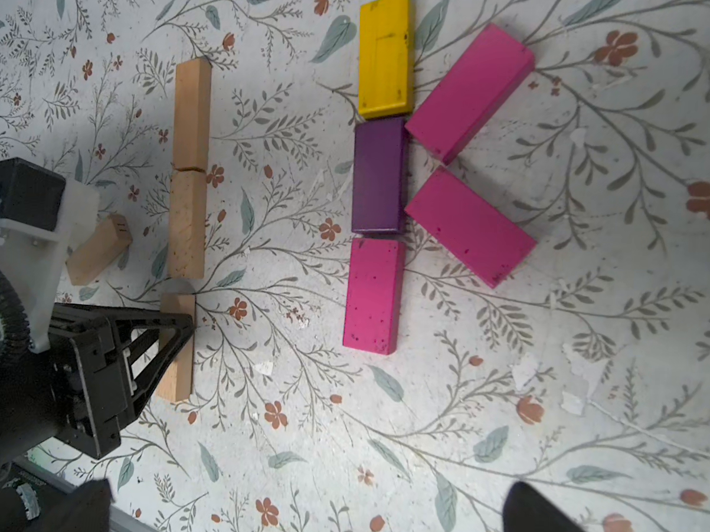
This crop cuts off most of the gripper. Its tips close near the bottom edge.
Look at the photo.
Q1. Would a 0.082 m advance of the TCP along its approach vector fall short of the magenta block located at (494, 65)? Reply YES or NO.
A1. YES.

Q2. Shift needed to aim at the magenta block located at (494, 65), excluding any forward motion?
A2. Right by 0.090 m, up by 0.088 m.

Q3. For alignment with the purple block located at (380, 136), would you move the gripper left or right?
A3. Right.

